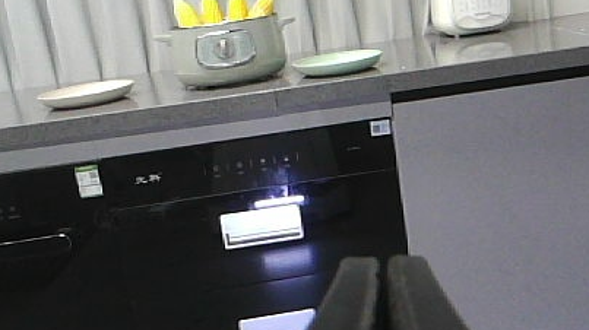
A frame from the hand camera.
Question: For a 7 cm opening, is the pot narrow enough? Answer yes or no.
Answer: No.

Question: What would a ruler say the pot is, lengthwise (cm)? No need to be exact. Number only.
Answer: 24

